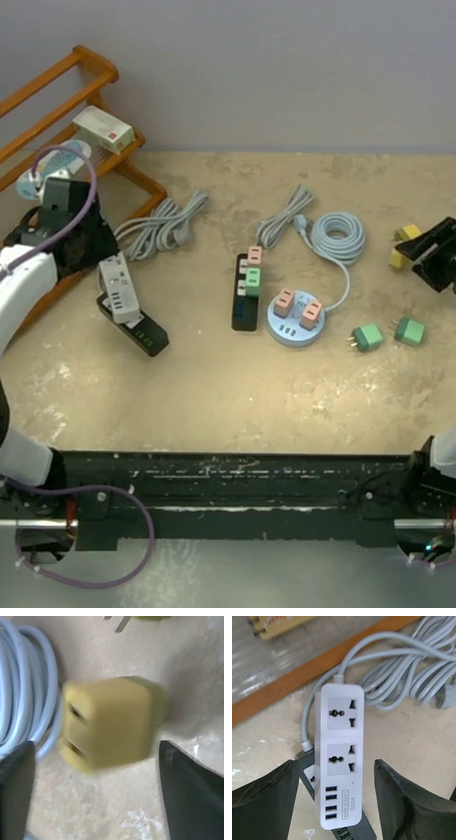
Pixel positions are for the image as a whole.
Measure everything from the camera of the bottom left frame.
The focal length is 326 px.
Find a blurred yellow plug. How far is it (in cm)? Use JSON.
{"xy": [110, 721], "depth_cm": 14.7}
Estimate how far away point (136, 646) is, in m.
0.194
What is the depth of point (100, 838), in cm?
24.4
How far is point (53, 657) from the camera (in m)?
0.235
